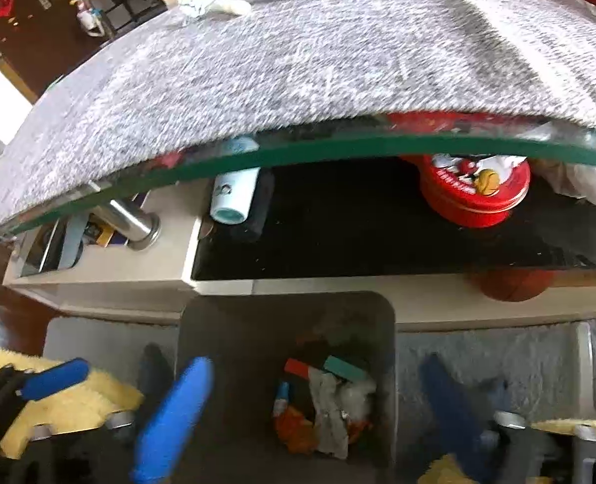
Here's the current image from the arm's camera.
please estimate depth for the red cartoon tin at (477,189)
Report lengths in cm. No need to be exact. Somewhere near 22 cm.
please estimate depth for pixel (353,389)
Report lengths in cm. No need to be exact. Somewhere near 20 cm.
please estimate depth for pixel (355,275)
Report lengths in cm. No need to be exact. Somewhere near 26 cm.
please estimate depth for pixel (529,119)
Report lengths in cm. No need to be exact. Somewhere near 9 cm.
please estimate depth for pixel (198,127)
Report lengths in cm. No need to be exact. Somewhere near 13 cm.
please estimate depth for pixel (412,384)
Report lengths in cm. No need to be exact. Somewhere near 38 cm.
